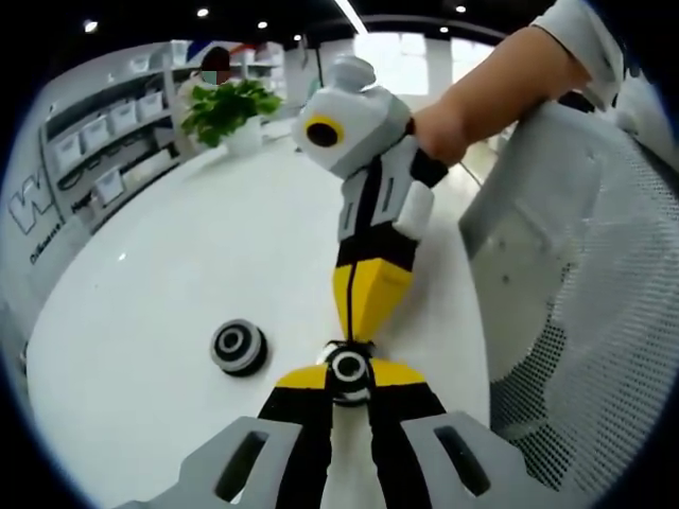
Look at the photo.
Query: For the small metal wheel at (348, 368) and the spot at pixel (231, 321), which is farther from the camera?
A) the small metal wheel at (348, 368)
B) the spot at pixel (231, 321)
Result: B)
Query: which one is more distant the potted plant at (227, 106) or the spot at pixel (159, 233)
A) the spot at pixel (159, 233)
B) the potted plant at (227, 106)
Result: B)
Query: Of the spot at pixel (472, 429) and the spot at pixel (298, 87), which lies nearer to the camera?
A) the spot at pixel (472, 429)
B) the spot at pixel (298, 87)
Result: A)
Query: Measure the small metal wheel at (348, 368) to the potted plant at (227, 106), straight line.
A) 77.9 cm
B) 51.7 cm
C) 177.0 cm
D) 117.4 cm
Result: A)
